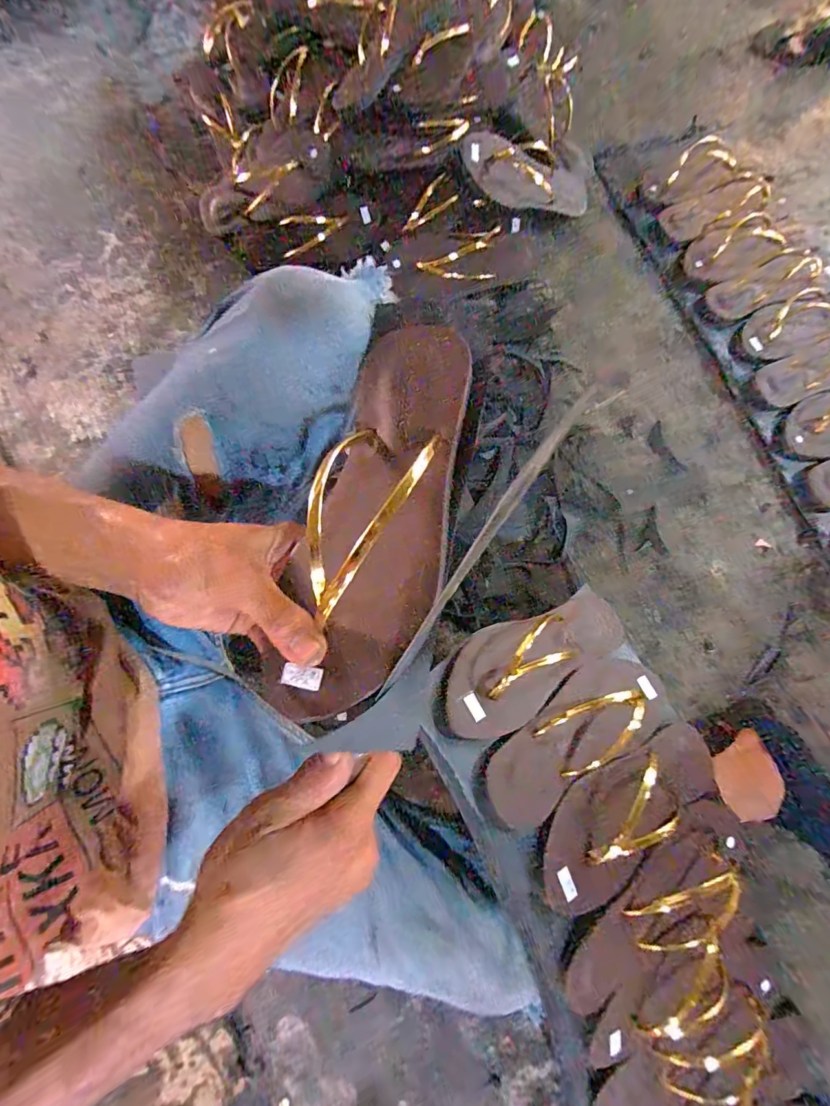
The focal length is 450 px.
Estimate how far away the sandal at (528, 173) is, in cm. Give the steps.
Edge pixels: (460, 154), (588, 175)
Physical size ≈ 22.2 cm
Size in the image = √((588 − 460)² + (175 − 154)²) = 130 px
Depth = focal length × physical size ÷ size in the image = 450 × 22.2 ÷ 130 = 76.8 cm
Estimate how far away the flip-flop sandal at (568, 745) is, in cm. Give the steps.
Edge pixels: (489, 807), (653, 676)
Physical size ≈ 20.7 cm
Size in the image = √((653 − 489)² + (807 − 676)²) = 210 px
Depth = focal length × physical size ÷ size in the image = 450 × 20.7 ÷ 210 = 44.4 cm
